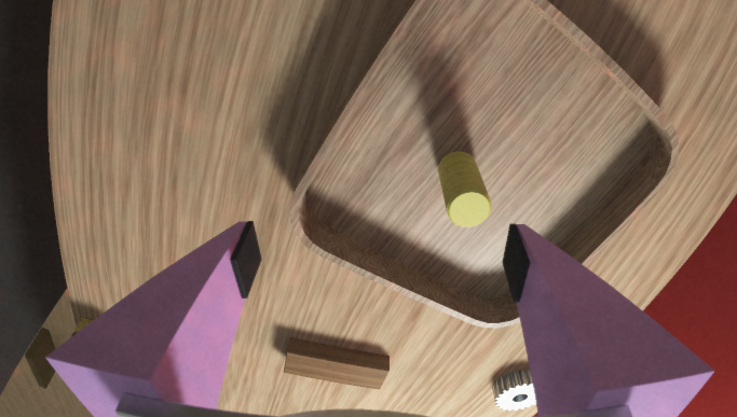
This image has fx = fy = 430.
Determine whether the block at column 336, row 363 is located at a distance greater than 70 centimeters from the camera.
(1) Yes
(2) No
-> 2
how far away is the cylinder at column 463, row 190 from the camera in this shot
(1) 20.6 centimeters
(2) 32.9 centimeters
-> 1
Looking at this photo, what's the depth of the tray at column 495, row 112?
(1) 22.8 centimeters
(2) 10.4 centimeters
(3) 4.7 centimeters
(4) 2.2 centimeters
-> 1
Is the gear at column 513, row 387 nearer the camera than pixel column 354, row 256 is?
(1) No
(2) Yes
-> 1
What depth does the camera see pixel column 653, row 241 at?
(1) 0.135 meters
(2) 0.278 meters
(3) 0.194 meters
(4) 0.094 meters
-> 2
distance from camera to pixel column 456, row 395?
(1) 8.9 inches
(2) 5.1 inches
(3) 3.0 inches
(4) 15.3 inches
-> 4
